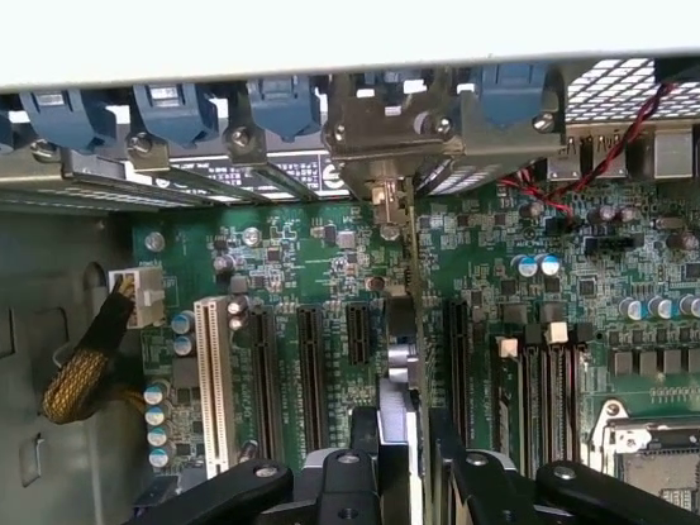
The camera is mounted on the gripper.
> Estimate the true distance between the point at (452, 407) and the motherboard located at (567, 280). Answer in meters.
around 0.073 m
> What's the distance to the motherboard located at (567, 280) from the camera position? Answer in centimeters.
around 20.8 cm
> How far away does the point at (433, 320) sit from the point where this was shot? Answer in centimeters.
around 21.1 cm
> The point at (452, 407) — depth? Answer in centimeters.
around 21.1 cm
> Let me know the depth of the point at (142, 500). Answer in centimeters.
around 20.3 cm
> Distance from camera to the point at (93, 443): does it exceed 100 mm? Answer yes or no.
yes
